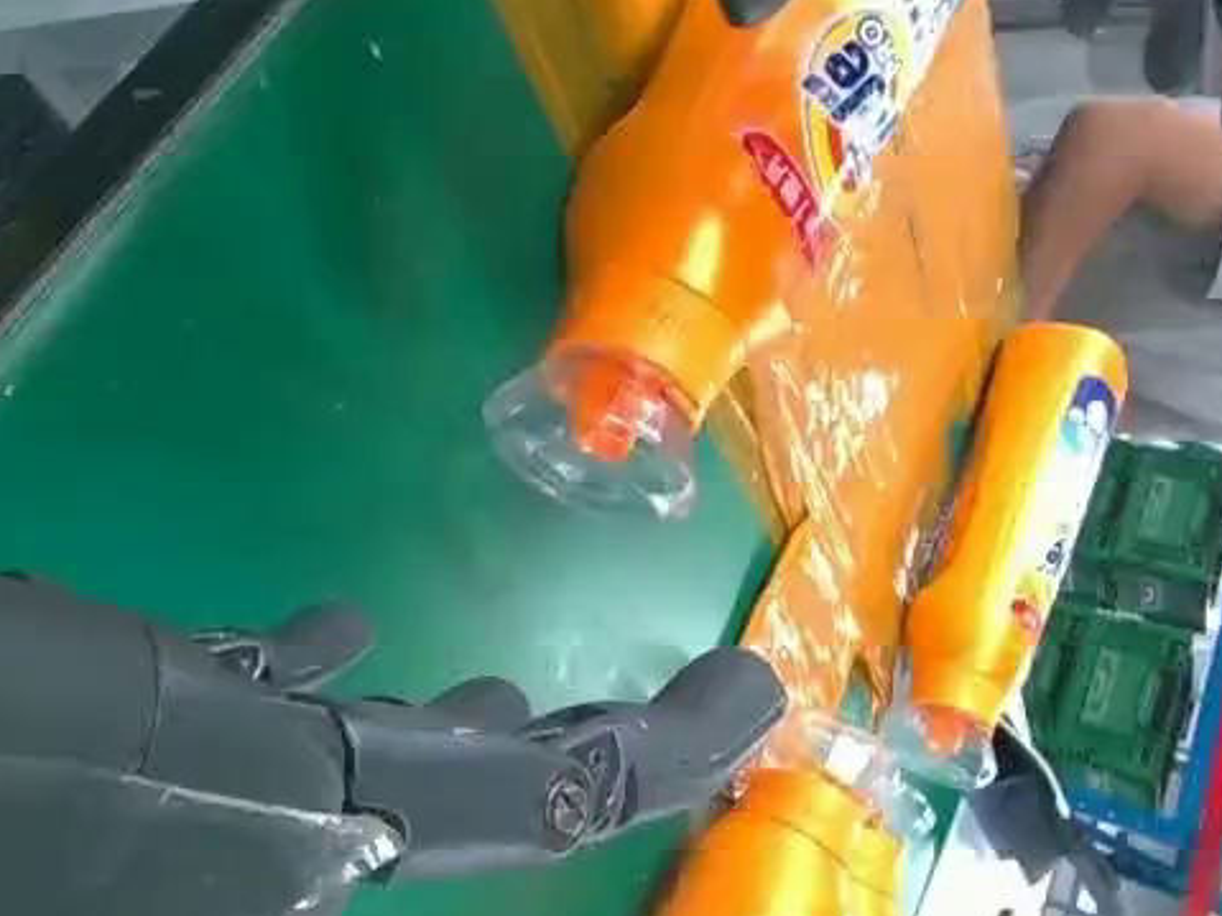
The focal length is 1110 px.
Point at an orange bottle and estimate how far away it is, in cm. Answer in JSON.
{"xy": [725, 172], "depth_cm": 29.6}
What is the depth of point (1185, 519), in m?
2.553
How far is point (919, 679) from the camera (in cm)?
61.5
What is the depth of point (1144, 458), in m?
2.651
